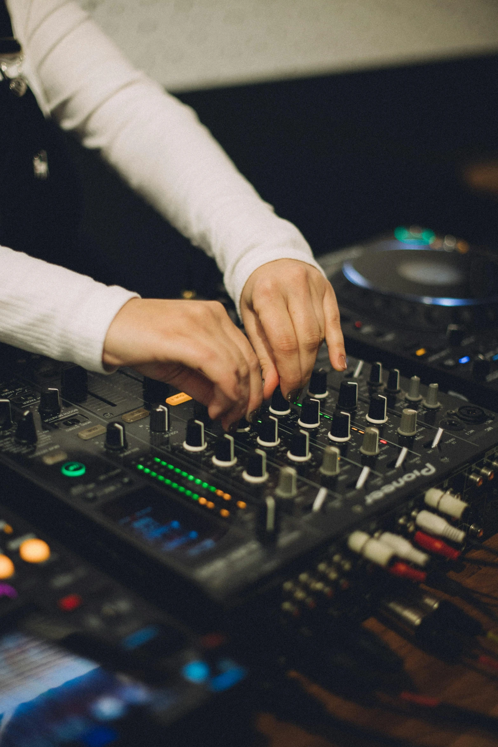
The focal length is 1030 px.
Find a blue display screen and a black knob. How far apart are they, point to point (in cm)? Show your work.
Blue display screen: pixel (167, 525), depth ≈ 60.3 cm
Black knob: pixel (268, 520), depth ≈ 59.5 cm
Difference across the image ≈ 5.9 cm
Depth difference = 60.3 − 59.5 = 0.8 cm
Distance = √(difference across the image² + depth difference²) = √(5.9² + 0.8²) = 6.0 cm
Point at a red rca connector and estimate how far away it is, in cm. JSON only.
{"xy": [436, 546], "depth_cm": 65.5}
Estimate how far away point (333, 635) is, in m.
0.627
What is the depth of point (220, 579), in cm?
56.0
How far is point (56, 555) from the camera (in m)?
0.577
